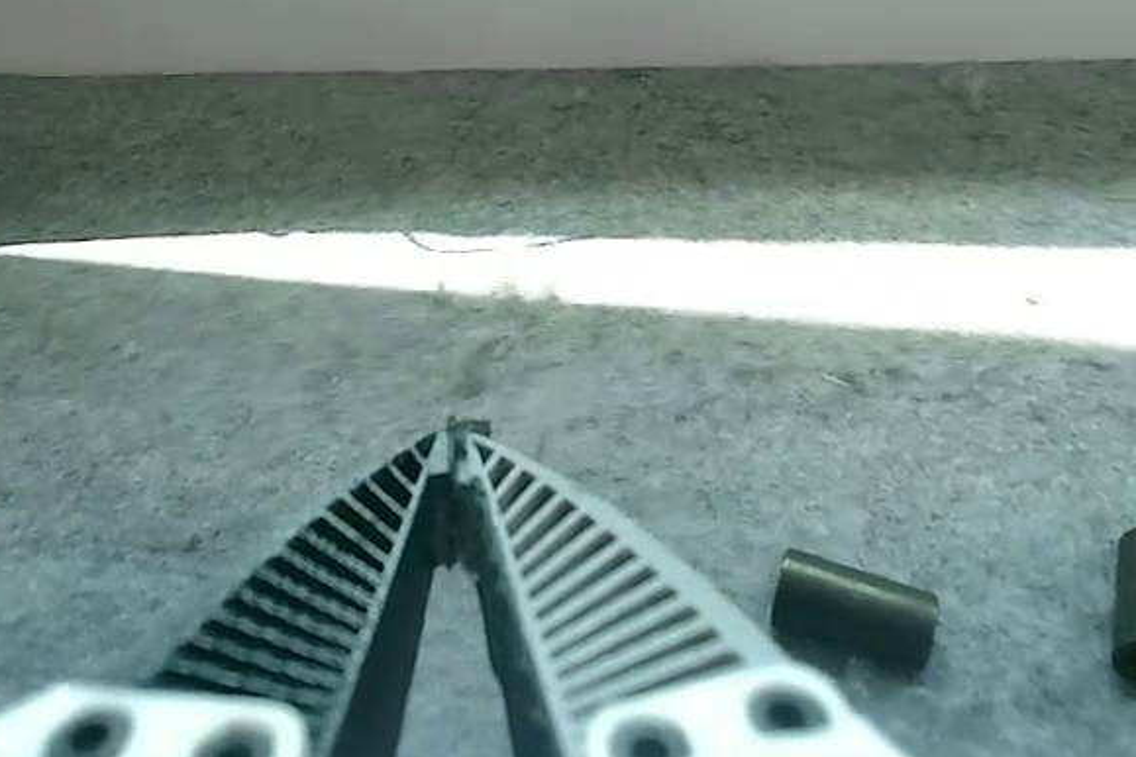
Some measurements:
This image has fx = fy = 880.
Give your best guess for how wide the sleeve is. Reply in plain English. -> The breadth of the sleeve is about 0.8 in.
